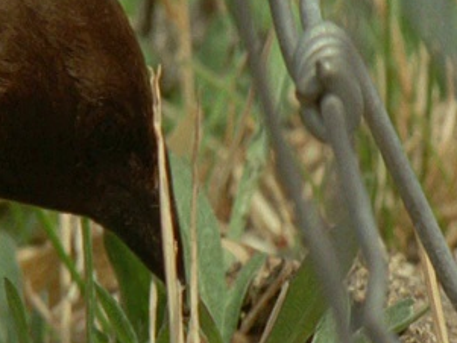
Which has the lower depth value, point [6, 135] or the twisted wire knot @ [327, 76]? the twisted wire knot @ [327, 76]
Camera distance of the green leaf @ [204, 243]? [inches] 13 inches
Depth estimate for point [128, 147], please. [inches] 13 inches
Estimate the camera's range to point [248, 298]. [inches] 13 inches
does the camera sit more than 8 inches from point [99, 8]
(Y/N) Y
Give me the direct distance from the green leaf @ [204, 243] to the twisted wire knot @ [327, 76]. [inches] 4 inches
